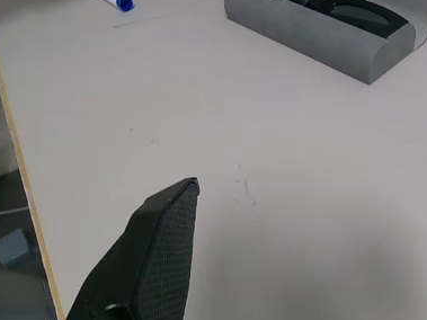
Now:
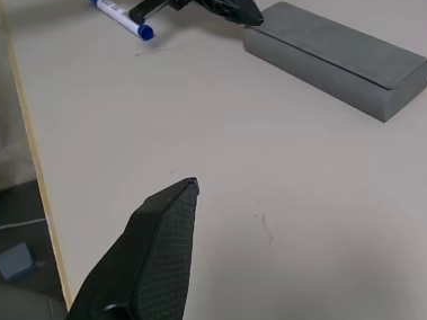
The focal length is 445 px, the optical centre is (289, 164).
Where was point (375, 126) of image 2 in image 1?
[361, 90]
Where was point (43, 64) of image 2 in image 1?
[20, 39]
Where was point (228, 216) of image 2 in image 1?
[209, 183]
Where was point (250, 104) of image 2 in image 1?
[232, 71]
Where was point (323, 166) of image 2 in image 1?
[307, 129]
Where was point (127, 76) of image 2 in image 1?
[106, 47]
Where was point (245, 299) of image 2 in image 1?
[227, 262]
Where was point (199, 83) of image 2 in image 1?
[180, 53]
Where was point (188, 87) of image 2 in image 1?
[169, 56]
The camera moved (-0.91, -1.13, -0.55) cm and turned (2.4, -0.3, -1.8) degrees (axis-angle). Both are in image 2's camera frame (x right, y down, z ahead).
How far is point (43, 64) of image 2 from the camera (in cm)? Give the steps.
Same point in image 1: (20, 39)
Lens distortion: too large to triangulate
Depth by eye ≈ 39.9 cm
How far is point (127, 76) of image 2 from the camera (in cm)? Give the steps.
Same point in image 1: (106, 47)
Lens distortion: small
Without the rotation = (106, 47) rotated by (-2.4, 0.3, 1.8) degrees = (114, 61)
Disparity in y = 61 − 76 = -15 px
Pixels from centre = 61 − 164 = -103 px
Depth = (focal length × move down − pixels from centre × move ahead) ÷ disparity = (445 × (-1.13) − (-103) × (-0.55)) ÷ (-15) = (-502.85 − 56.65) ÷ (-15) = -559.5 ÷ (-15) = 37.3 cm
